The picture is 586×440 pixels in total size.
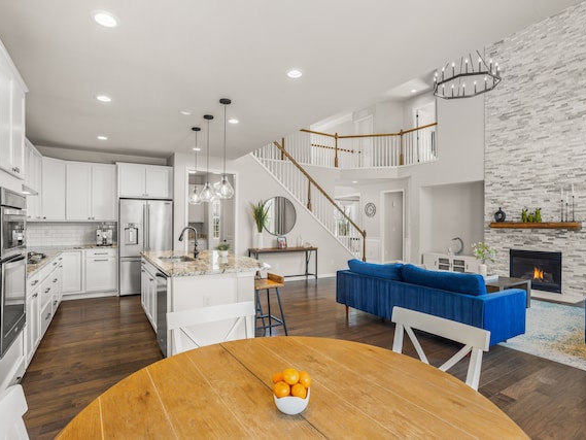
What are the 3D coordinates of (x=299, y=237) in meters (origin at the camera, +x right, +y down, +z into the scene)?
(0.14, 0.40, 7.82)

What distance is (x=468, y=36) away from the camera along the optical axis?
239 cm

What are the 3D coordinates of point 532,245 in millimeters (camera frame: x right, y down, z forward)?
(4605, 493, 6522)

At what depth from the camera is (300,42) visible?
8.16 feet

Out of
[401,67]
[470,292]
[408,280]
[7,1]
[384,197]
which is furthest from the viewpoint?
[384,197]

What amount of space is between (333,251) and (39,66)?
6510mm

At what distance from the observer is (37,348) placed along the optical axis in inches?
141

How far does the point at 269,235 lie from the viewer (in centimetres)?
752

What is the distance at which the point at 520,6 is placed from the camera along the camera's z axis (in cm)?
202

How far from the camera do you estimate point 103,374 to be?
9.82 feet

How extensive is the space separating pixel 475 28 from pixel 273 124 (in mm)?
2730

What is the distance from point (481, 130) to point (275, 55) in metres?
6.31

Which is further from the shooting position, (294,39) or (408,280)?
(408,280)

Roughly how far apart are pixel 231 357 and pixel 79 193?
5.79m

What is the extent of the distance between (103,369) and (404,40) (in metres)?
3.72

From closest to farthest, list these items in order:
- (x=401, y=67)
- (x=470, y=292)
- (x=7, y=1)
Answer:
(x=7, y=1)
(x=401, y=67)
(x=470, y=292)

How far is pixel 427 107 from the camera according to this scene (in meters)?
9.88

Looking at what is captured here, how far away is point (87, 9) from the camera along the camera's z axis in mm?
2095

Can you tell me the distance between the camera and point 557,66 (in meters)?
6.17

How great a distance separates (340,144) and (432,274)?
6995 mm

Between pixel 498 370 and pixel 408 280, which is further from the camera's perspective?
pixel 408 280

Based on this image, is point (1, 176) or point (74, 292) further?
point (74, 292)

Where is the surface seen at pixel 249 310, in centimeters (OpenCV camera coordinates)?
(-26, 55, 206)
